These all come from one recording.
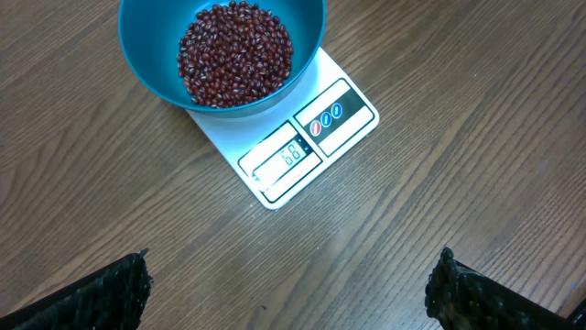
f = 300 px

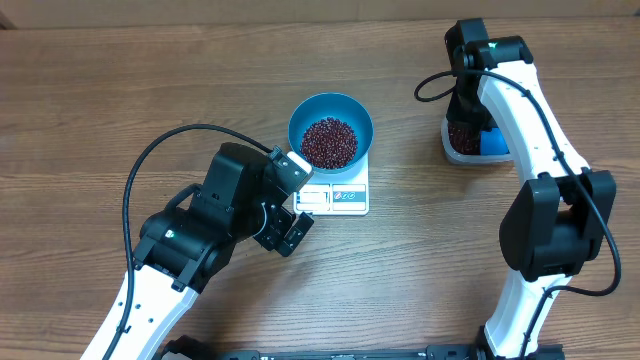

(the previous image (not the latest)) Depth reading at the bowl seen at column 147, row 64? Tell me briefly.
Estimated at 25.3 centimeters.
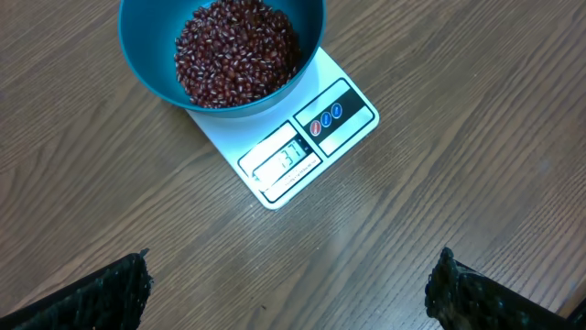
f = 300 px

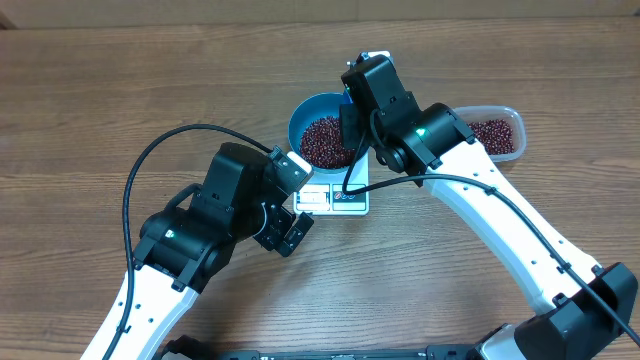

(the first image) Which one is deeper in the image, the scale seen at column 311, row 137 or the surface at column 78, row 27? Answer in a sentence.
The surface at column 78, row 27 is the farther one.
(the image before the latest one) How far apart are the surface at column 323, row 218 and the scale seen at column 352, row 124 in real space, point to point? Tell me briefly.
~10.1 centimeters
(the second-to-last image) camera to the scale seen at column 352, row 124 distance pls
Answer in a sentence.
The depth is 30.7 centimeters.
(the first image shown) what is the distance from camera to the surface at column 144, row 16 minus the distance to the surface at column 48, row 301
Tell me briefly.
by 19.6 centimeters
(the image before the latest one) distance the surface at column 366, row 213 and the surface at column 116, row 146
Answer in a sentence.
I'd say 27.6 centimeters.
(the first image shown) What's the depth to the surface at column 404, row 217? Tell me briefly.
30.3 centimeters, roughly.
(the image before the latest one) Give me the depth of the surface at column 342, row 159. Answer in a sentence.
The depth is 31.5 centimeters.
